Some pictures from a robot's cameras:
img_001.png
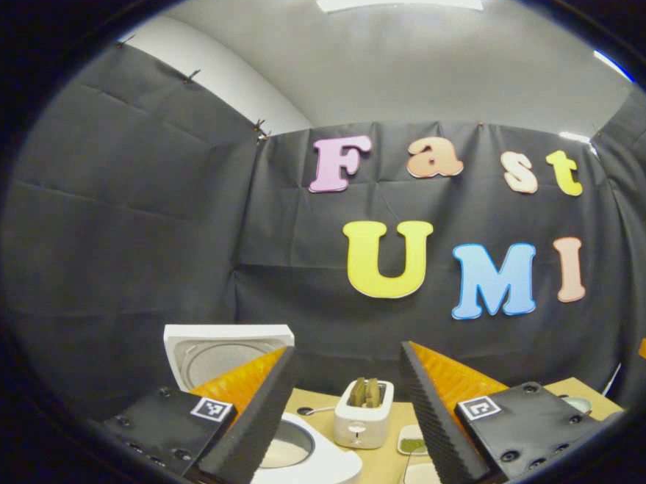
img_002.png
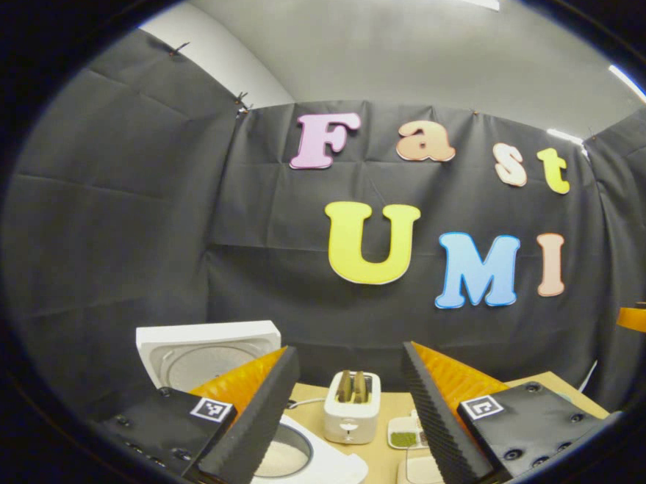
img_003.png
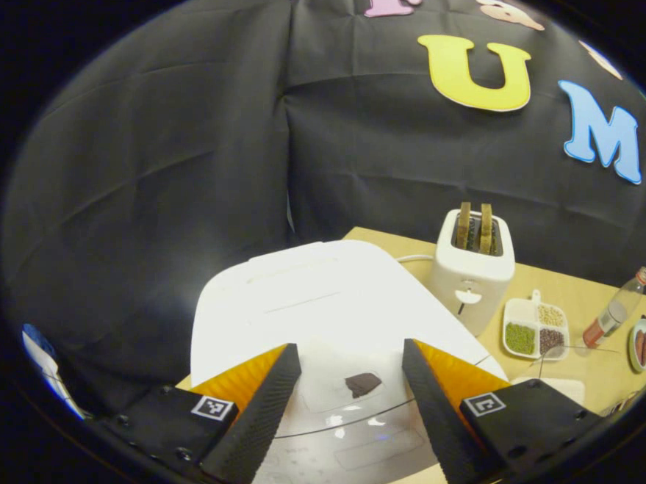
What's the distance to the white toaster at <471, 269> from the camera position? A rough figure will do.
around 24 centimetres
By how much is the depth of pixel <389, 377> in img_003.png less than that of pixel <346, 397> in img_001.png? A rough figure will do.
39 centimetres
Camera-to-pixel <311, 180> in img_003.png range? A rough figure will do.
around 73 centimetres
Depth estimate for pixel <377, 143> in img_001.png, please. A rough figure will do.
around 102 centimetres
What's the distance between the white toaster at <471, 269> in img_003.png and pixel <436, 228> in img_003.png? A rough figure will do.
around 38 centimetres
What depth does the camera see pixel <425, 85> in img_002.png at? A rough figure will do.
around 165 centimetres
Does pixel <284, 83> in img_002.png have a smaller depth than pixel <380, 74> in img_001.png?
nope
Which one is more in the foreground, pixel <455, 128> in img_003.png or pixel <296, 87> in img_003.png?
pixel <455, 128> in img_003.png
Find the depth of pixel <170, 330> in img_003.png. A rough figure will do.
around 55 centimetres
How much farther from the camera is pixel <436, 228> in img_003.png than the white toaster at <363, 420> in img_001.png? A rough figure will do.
18 centimetres
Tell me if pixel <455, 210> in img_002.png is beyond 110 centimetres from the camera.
nope
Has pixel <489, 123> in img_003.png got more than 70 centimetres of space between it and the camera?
nope
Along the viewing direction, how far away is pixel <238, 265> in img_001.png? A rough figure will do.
around 109 centimetres
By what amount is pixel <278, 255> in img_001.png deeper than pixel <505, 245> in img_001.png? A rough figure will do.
around 32 centimetres
